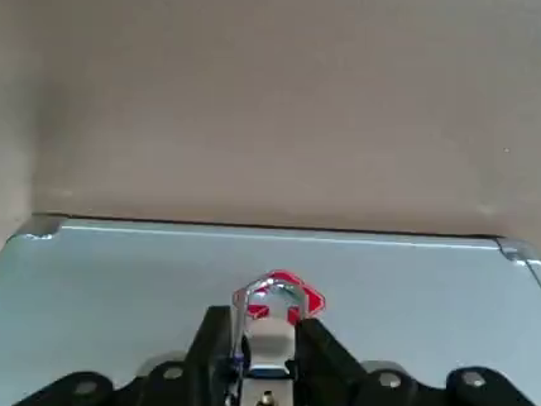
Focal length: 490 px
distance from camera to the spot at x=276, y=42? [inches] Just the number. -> 7.6
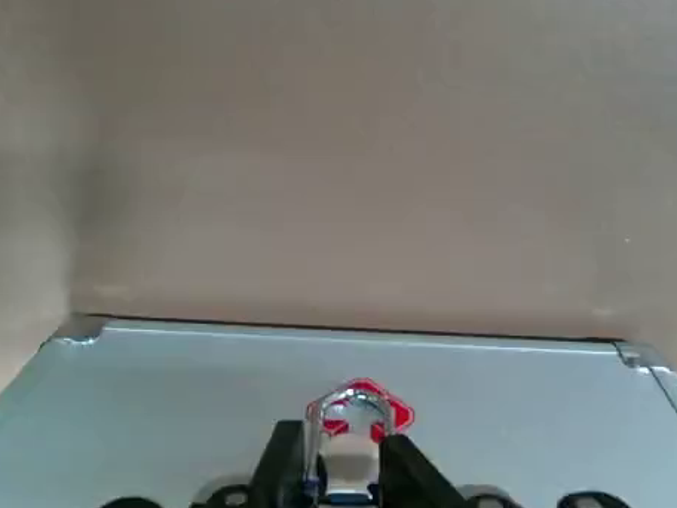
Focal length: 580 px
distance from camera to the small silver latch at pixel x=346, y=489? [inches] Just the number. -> 5.8
